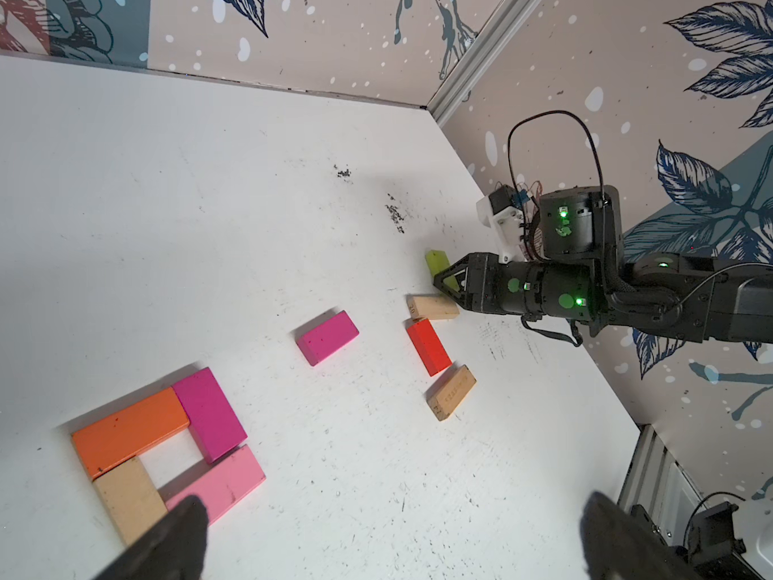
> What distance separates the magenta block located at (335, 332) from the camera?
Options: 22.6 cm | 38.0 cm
38.0 cm
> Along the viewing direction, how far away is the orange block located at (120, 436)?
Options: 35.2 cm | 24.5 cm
24.5 cm
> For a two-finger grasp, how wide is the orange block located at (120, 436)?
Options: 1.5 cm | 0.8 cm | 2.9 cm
2.9 cm
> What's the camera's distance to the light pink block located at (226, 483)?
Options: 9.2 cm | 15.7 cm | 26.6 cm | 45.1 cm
26.6 cm
